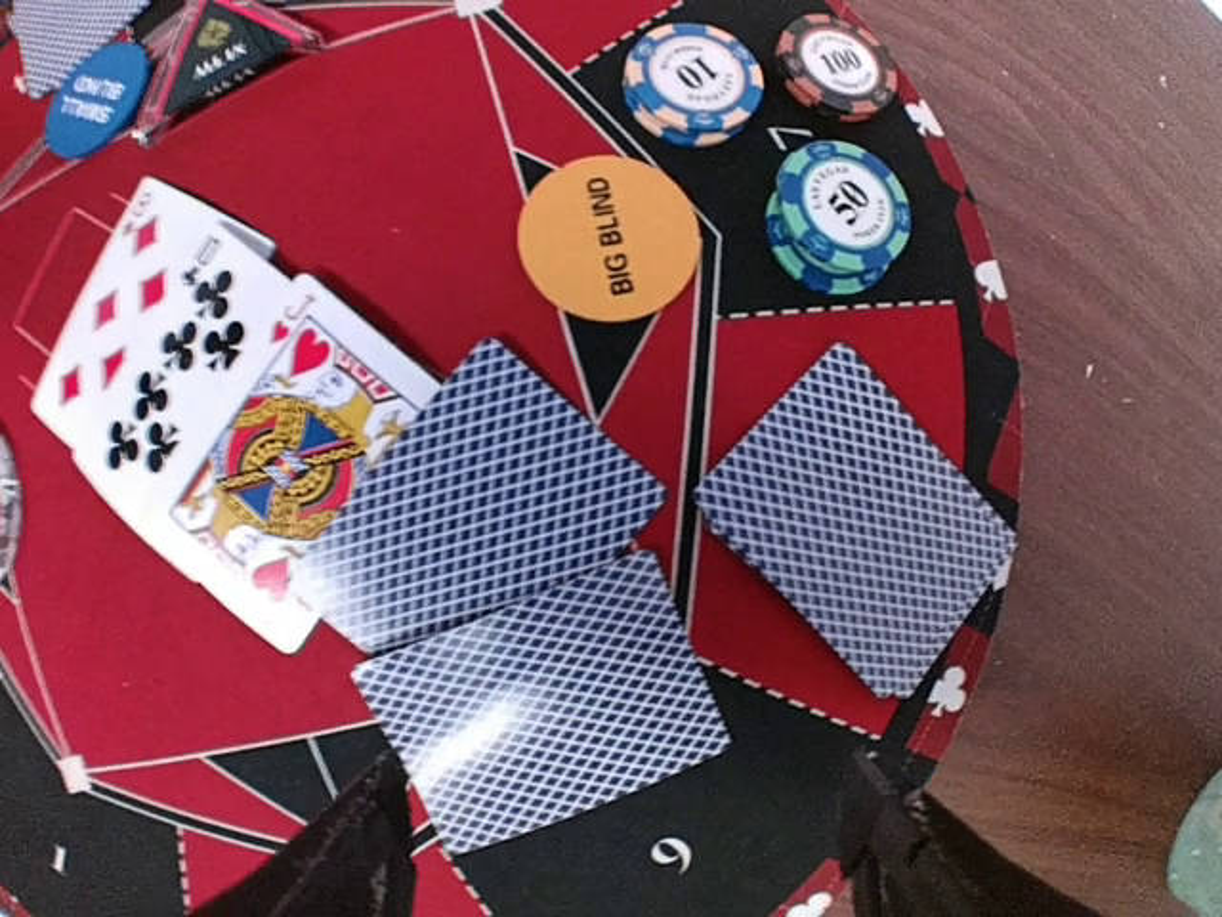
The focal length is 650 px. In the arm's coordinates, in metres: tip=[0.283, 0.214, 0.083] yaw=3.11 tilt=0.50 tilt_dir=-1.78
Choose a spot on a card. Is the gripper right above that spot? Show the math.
Card: at (548, 707)
Spot straight below the gripper: (603, 684)
Offset right in the picture ≈ -0.015 m
Offset up in the picture ≈ -0.006 m
Picture right, in the arm's axes = (cos(yaw), sin(yaw)) = (cos(3.11), sin(3.11)) = (-1.000, 0.032)
Picture up, in the arm's axes = (-sin(yaw), cos(yaw)) = (-0.032, -1.000)
Move = offset right * picture right + offset up * picture up = -0.015 * (-1.000, 0.032) + (-0.006) * (-0.032, -1.000) = (0.015, 0.006) m
Target = tip + move = (0.283, 0.214) + (0.015, 0.006) = (0.298, 0.220) m
Distance to move = sqrt(0.015^2 + 0.006^2) = 0.016 m
Lined up (within 0.02 m)? 0.016 < 0.02, so yes
